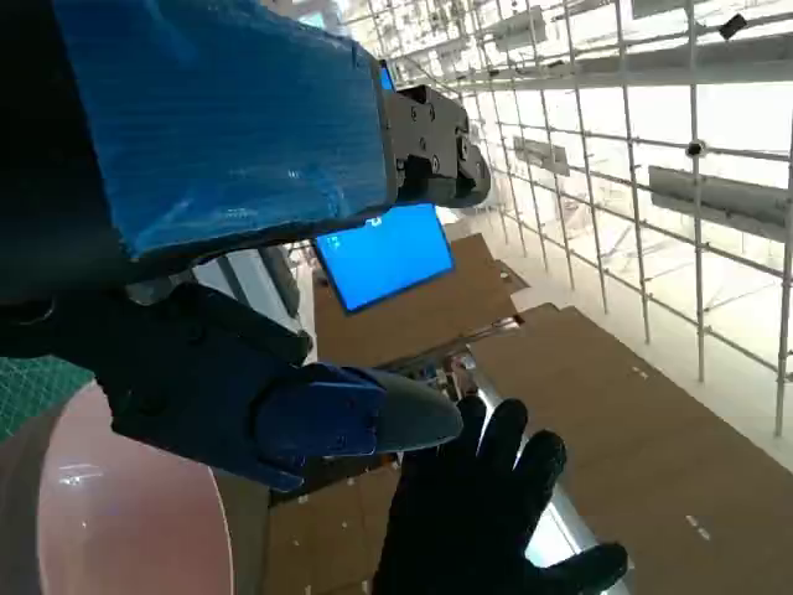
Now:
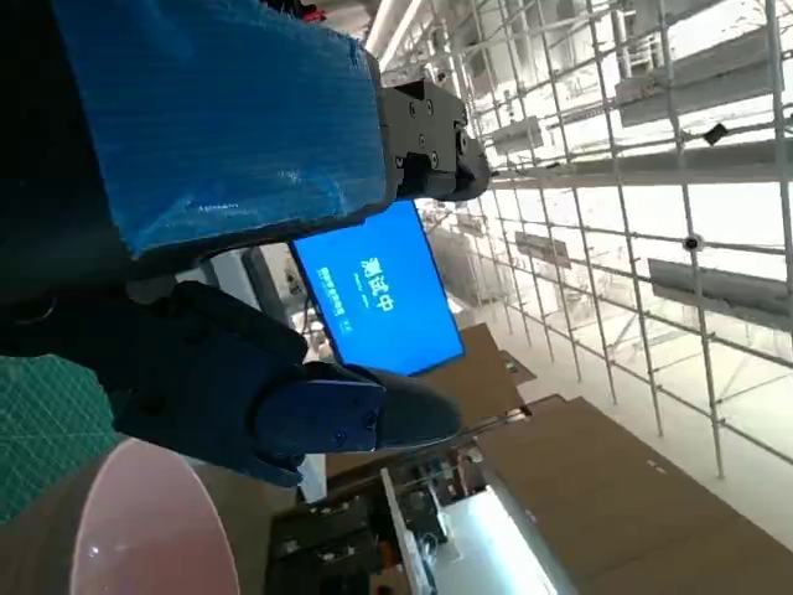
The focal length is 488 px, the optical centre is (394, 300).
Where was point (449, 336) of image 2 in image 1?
[439, 252]
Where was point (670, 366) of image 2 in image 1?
[662, 275]
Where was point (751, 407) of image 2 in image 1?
[737, 315]
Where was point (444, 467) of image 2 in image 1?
[438, 373]
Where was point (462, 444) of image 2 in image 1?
[456, 351]
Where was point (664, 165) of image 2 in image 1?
[674, 63]
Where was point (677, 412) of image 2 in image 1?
[665, 320]
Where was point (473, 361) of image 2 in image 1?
[464, 274]
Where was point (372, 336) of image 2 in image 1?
[361, 252]
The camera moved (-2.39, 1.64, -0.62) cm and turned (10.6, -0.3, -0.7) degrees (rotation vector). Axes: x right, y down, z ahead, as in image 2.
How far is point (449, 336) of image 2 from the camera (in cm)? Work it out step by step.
Match in image 1: (439, 252)
Lens distortion: small
With the camera's turn undone = (439, 252) rotated by (-10.6, 0.3, 0.7) degrees = (442, 343)
Parallax in x = 442 - 449 = -7 px, too small to triangulate
Depth ≈ 140.3 cm
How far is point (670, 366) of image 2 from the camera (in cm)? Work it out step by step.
Match in image 1: (662, 275)
Lens distortion: small
With the camera's turn undone = (662, 275) rotated by (-10.6, 0.3, 0.7) degrees = (667, 369)
Parallax in x = 667 - 670 = -3 px, too small to triangulate
Depth ≈ 352.7 cm
